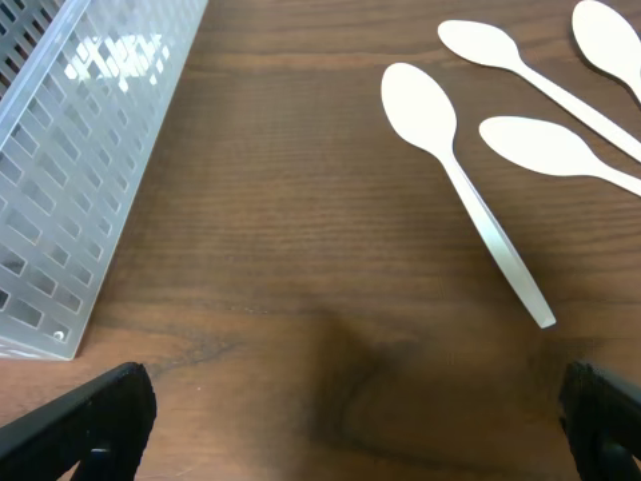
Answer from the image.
Compute the depth of pixel (179,187) in camera coordinates.
A. 10.0 centimeters
B. 6.3 centimeters
C. 15.8 centimeters
D. 24.8 centimeters
-> D.
How far does pixel (80,397) lie from the point of view of this shot?
A. 23.3 centimeters
B. 7.7 centimeters
C. 40.5 centimeters
D. 13.4 centimeters
-> B.
Give me the depth of pixel (259,265).
A. 42.3 centimeters
B. 21.7 centimeters
C. 11.1 centimeters
-> B.
quick q: pixel (287,108) farther from cam than pixel (237,282)?
A. No
B. Yes
-> B.
